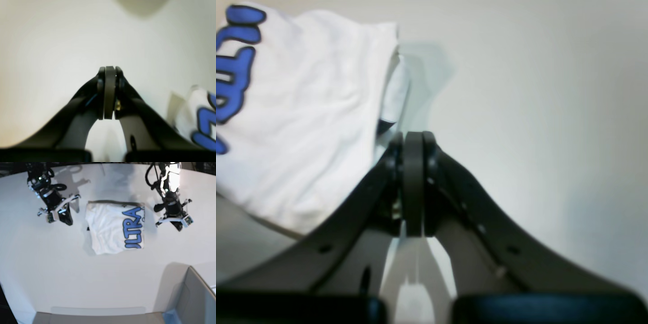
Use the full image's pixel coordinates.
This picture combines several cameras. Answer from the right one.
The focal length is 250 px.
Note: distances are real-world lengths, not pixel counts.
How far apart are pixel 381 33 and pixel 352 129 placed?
0.289 ft

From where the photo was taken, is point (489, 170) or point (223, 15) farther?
point (223, 15)

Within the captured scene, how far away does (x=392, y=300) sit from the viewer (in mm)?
179

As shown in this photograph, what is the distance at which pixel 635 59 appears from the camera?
0.241m

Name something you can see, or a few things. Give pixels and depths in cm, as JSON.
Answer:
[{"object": "t-shirt", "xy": [281, 126], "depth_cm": 19.4}]

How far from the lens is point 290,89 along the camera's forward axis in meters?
0.199

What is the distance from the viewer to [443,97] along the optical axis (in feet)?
0.783

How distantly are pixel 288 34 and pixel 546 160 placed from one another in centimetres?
24.4

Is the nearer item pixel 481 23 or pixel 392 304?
pixel 392 304

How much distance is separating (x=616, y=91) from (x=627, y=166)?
0.247ft

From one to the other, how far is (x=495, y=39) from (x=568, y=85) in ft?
0.293

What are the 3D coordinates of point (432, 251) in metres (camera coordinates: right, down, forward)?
(0.000, 0.069, 0.190)

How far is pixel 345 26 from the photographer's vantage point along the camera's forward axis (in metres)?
0.213

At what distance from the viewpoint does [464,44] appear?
0.258 m

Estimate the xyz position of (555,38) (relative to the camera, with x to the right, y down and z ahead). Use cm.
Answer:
(12.8, -12.8, 25.4)

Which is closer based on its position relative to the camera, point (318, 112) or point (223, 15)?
point (318, 112)

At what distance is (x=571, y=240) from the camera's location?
0.618 ft

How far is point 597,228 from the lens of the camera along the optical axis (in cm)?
19.1
